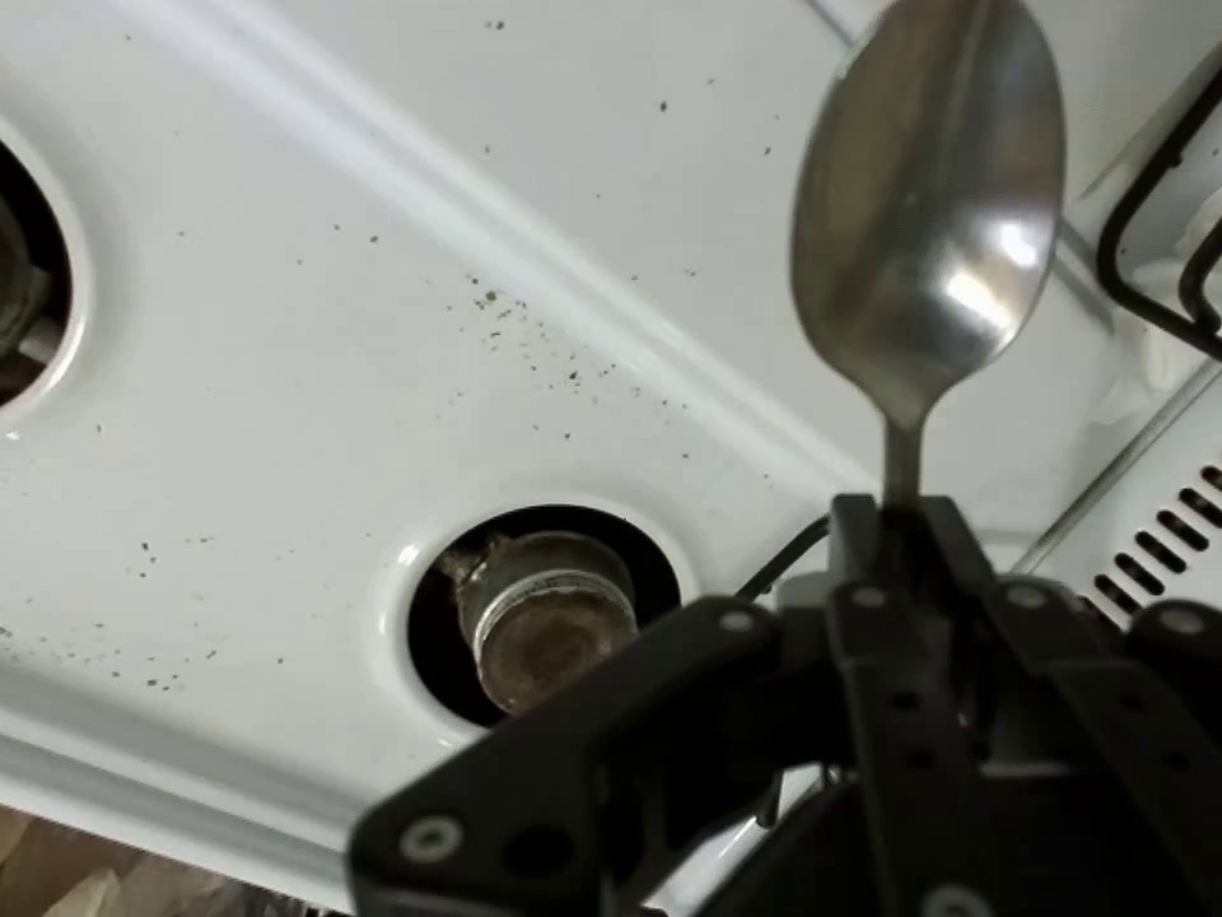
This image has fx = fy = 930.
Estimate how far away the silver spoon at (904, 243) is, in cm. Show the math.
Physical size ≈ 4.3 cm
Opposite edges: (794, 224), (1047, 269)
Apparent size = sqrt((1047 - 794)^2 + (269 - 224)^2) = 257 px
Depth = focal length * physical size / apparent size = 930 * 4.3 / 257 = 15.6 cm
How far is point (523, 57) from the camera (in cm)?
25.1
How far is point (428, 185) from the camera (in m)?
0.275
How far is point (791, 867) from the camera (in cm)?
8.4
